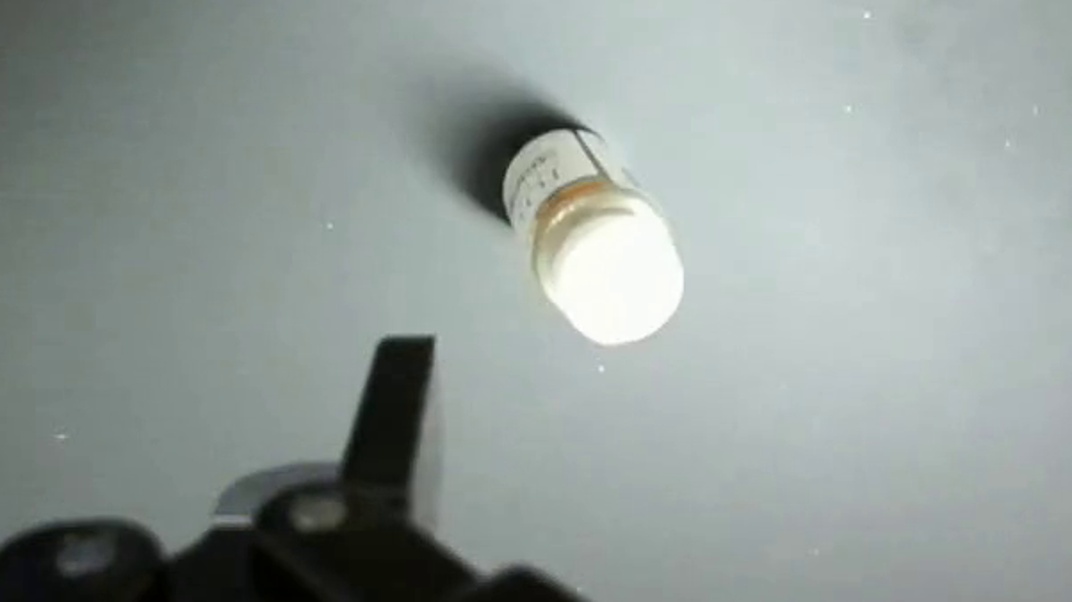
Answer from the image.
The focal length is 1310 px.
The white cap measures 45 mm across.
